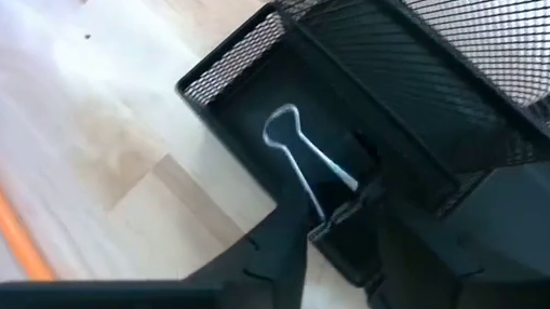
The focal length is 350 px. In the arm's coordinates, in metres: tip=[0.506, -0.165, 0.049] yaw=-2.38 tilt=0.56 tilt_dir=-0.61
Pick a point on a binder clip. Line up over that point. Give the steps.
Binder clip: pixel (311, 177)
Where the gripper would land: (352, 212)
Error right in the picture ≈ -0.018 m
Error up in the picture ≈ 0.016 m
Picture right, in the arm's axes = (cos(yaw), sin(yaw)) = (cos(-2.38), sin(-2.38)) = (-0.724, -0.690)
Picture up, in the arm's axes = (-sin(yaw), cos(yaw)) = (0.690, -0.724)
Move = error right × picture right + error up × picture up = -0.018 × (-0.724, -0.690) + 0.016 × (0.690, -0.724) = (0.024, 0.001) m
New position = tip + move = (0.506, -0.165) + (0.024, 0.001) = (0.530, -0.164) m
Distance to move = √(0.024² + 0.001²) = 0.024 m
Already lined up (within 0.02 m)? 0.024 ≥ 0.02, so no
